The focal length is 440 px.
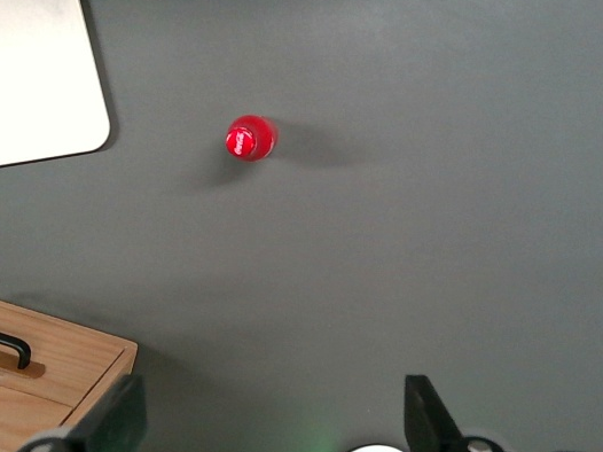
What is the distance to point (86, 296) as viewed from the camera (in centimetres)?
64.5

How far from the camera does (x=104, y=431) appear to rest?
112mm

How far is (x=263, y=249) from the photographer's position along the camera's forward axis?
63.8 cm

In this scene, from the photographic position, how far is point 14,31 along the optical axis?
22.47 inches

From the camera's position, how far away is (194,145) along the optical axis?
606mm

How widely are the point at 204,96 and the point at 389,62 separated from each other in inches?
9.88

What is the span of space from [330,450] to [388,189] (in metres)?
0.43

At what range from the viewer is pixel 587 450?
722 millimetres

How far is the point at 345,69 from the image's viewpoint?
59.1 cm

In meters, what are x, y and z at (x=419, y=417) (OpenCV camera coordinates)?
(0.032, 0.051, 0.118)

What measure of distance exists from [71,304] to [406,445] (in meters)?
0.57

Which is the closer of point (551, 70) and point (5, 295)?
point (551, 70)

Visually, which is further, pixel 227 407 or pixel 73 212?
pixel 227 407

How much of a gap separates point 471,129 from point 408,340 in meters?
0.32

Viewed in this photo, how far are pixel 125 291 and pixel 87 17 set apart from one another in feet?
1.24

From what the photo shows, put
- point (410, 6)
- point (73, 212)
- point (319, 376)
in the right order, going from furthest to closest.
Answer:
1. point (319, 376)
2. point (73, 212)
3. point (410, 6)

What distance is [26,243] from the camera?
24.69 inches

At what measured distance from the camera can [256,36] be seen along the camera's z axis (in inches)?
22.81

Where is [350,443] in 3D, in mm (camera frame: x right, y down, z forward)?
(78, 351, 707)

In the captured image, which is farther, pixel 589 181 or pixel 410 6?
pixel 589 181

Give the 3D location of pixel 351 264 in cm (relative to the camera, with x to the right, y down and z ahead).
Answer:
(7.2, 5.6, 64.6)

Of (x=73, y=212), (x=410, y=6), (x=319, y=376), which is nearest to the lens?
(x=410, y=6)

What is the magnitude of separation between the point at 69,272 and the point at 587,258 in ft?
2.51
